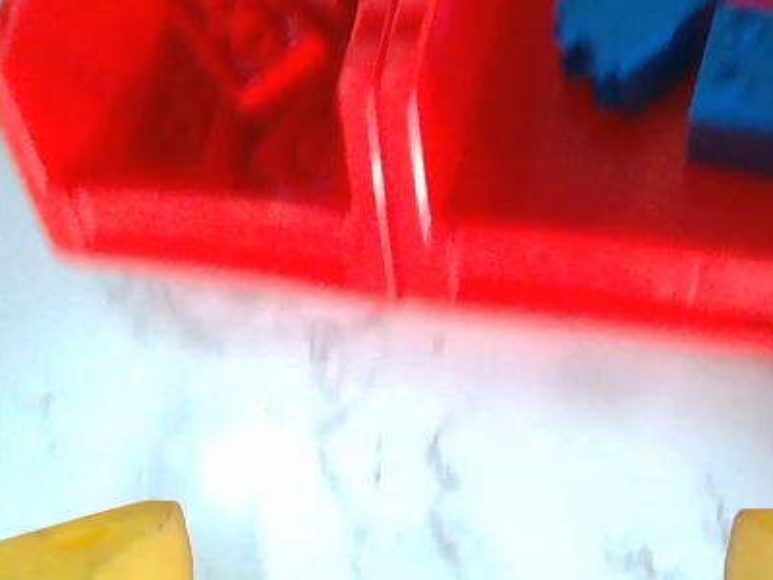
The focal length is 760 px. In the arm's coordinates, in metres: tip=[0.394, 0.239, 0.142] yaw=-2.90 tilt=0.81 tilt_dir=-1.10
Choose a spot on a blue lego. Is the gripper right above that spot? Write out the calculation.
Blue lego: at (632, 22)
Going straight down, the gripper lands at: (571, 538)
Error right in the image ~ 0.028 m
Error up in the image ~ 0.136 m
Image right, in the arm's axes = (cos(yaw), sin(yaw)) = (cos(-2.90), sin(-2.90)) = (-0.971, -0.239)
Image up, in the arm's axes = (-sin(yaw), cos(yaw)) = (0.239, -0.971)
Move = error right * image right + error up * image up = 0.028 * (-0.971, -0.239) + 0.136 * (0.239, -0.971) = (0.005, -0.139) m
Goal = tip + move = (0.394, 0.239) + (0.005, -0.139) = (0.399, 0.100) m
Distance to move = sqrt(0.005**2 + (-0.139)**2) = 0.139 m
Lined up (within 0.02 m)? 0.139 >= 0.02, so no
